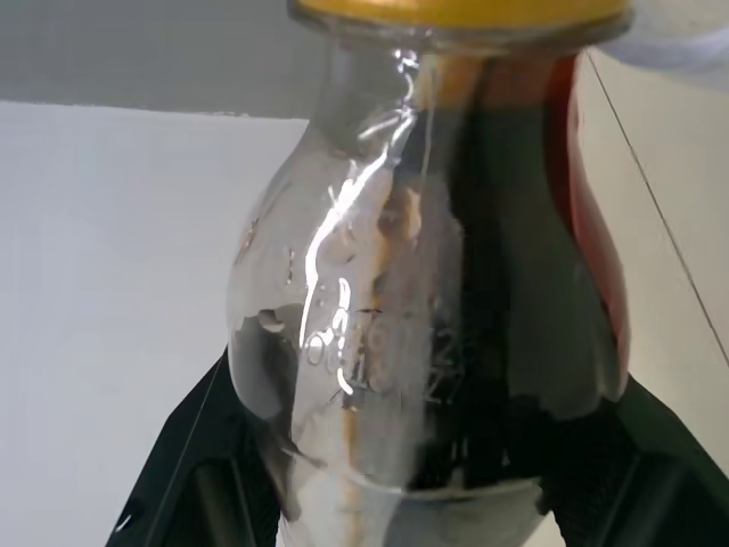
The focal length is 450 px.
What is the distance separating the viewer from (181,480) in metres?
0.059

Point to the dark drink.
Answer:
(513, 286)

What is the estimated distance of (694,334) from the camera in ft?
0.799

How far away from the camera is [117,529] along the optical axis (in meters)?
0.055

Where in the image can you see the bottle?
(433,309)

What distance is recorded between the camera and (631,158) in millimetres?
283

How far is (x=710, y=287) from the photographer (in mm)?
235
